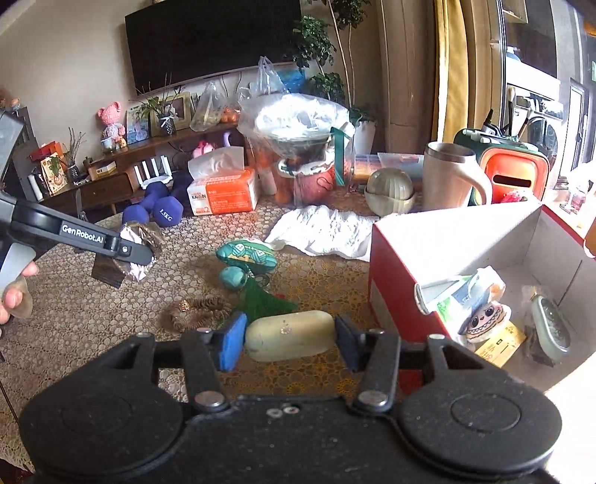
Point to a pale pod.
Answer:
(289,335)

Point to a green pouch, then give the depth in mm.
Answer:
(246, 255), 360 mm

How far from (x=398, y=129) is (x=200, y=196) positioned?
1.447 metres

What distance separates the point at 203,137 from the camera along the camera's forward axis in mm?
1637

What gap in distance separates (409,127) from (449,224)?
148.2 centimetres

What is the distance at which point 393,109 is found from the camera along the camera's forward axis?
57.15 inches

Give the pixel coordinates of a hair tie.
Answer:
(194, 315)

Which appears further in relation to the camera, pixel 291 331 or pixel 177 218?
pixel 177 218

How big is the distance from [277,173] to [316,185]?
7.9 cm

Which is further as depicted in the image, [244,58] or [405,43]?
[244,58]

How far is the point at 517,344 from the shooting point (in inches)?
7.74

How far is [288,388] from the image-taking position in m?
0.242

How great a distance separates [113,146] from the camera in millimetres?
1589

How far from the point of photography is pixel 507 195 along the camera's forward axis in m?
0.384

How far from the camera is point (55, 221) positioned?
4.61 inches

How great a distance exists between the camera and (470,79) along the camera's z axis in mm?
1050

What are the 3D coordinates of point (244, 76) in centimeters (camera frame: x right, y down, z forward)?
(-32.1, -118.6, 156.6)

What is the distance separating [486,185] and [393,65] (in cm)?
139.4

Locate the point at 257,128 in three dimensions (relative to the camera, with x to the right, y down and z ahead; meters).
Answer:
(-0.058, -0.202, 0.414)

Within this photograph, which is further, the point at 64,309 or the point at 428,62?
the point at 428,62
